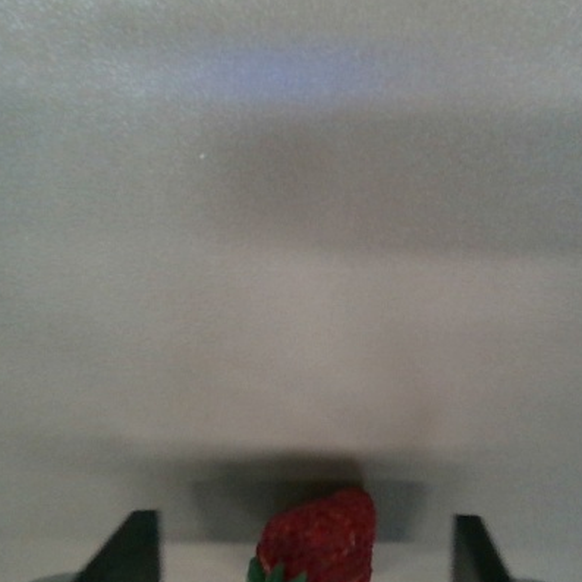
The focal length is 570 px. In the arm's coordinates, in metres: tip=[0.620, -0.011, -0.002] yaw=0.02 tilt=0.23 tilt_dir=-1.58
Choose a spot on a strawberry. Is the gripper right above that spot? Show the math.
Strawberry: pixel (310, 568)
Going straight down, the gripper lands at: (310, 531)
Gap right in the picture ≈ 0.001 m
Gap up in the picture ≈ 0.008 m (measured in the arm's xy plane; from this camera angle, the point appears below the landing spot)
Picture right, in the arm's axes = (cos(yaw), sin(yaw)) = (cos(0.02), sin(0.02)) = (1.000, 0.020)
Picture up, in the arm's axes = (-sin(yaw), cos(yaw)) = (-0.020, 1.000)
Move = gap right · picture right + gap up · picture up = 0.001 · (1.000, 0.020) + 0.008 · (-0.020, 1.000) = (0.001, 0.008) m
New position = tip + move = (0.620, -0.011) + (0.001, 0.008) = (0.621, -0.003) m
Length of the move = √(0.001² + 0.008²) = 0.008 m
Lined up (within 0.02 m)? 0.008 < 0.02, so yes
